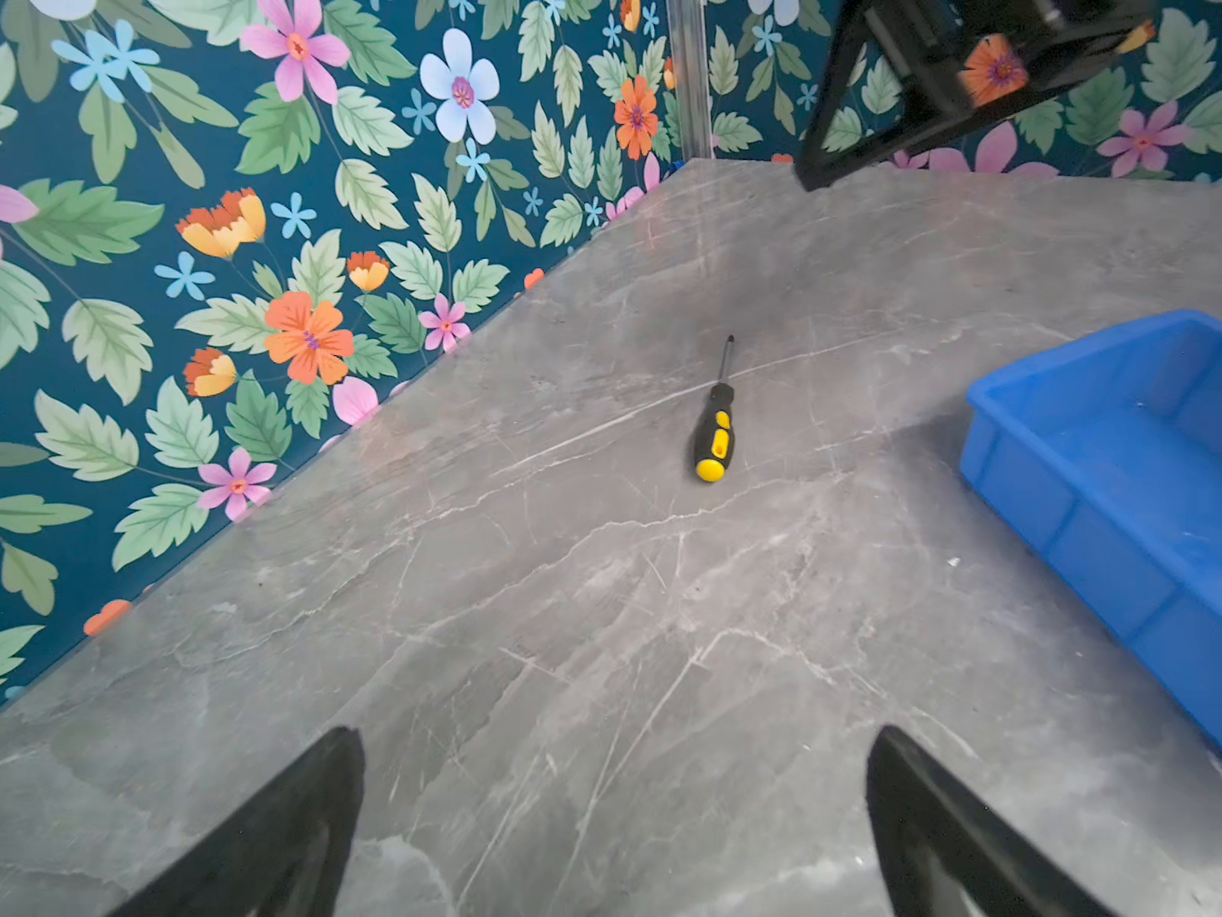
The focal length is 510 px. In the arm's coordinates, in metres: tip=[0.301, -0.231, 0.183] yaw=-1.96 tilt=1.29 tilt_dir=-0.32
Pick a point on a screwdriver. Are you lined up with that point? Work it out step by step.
Screwdriver: at (716, 425)
Where the gripper would land if lowered straight down: (721, 913)
Offset right in the picture ≈ 0.036 m
Offset up in the picture ≈ 0.252 m
Picture right, in the arm's axes = (cos(yaw), sin(yaw)) = (cos(-1.96), sin(-1.96)) = (-0.379, -0.925)
Picture up, in the arm's axes = (-sin(yaw), cos(yaw)) = (0.925, -0.379)
Move = offset right × picture right + offset up × picture up = 0.036 × (-0.379, -0.925) + 0.252 × (0.925, -0.379) = (0.219, -0.129) m
Goal = tip + move = (0.301, -0.231) + (0.219, -0.129) = (0.520, -0.360) m
Length of the move = √(0.219² + (-0.129)²) = 0.254 m
Lined up (within 0.02 m)? 0.254 ≥ 0.02, so no
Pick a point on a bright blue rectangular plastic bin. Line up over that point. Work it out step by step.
Bright blue rectangular plastic bin: at (1168, 453)
Where the gripper would land if lowered straight down: (721, 913)
Offset right in the picture ≈ 0.282 m
Offset up in the picture ≈ 0.179 m
Picture right, in the arm's axes = (cos(yaw), sin(yaw)) = (cos(-1.96), sin(-1.96)) = (-0.379, -0.925)
Picture up, in the arm's axes = (-sin(yaw), cos(yaw)) = (0.925, -0.379)
Move = offset right × picture right + offset up × picture up = 0.282 × (-0.379, -0.925) + 0.179 × (0.925, -0.379) = (0.059, -0.329) m
Goal = tip + move = (0.301, -0.231) + (0.059, -0.329) = (0.360, -0.560) m
Length of the move = √(0.059² + (-0.329)²) = 0.334 m
Already lined up (within 0.02 m)? 0.334 ≥ 0.02, so no
